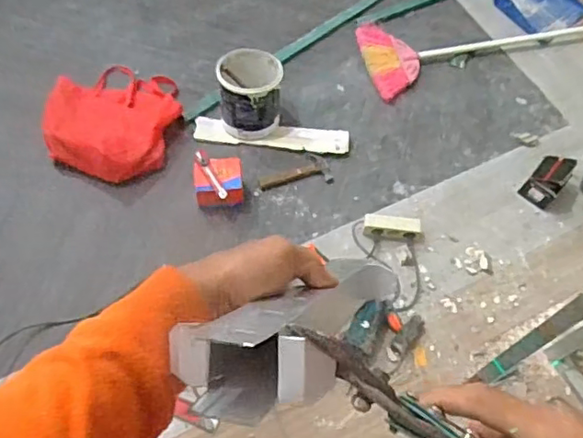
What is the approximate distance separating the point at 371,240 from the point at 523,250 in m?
0.424

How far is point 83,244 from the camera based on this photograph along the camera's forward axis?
1.560m

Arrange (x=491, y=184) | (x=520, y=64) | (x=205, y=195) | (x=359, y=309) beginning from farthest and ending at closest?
(x=520, y=64), (x=491, y=184), (x=205, y=195), (x=359, y=309)

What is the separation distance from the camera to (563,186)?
1655 millimetres

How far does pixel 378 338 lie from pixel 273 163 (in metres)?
0.589

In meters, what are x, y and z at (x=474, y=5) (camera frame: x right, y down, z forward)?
(0.637, -0.742, 1.992)

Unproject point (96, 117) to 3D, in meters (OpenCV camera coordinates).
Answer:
(-0.559, -0.291, 1.642)

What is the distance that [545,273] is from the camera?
153.9 cm

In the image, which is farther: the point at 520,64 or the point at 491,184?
the point at 520,64

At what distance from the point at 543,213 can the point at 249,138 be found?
0.869 metres

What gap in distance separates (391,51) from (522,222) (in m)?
0.670

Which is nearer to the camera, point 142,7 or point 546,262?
point 546,262

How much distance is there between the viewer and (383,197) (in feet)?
5.402

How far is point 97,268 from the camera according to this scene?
1.517m

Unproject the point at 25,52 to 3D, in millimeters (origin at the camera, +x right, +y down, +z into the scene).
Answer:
(-869, -542, 1872)

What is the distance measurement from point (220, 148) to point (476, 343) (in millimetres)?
878

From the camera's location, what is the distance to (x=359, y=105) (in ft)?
5.916

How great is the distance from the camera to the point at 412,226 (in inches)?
60.50

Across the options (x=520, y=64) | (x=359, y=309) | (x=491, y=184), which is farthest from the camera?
(x=520, y=64)

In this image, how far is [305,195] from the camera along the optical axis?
1.642m

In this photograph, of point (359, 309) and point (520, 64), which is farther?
point (520, 64)

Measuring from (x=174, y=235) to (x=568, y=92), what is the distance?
1315 mm

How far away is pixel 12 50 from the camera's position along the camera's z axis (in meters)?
1.883
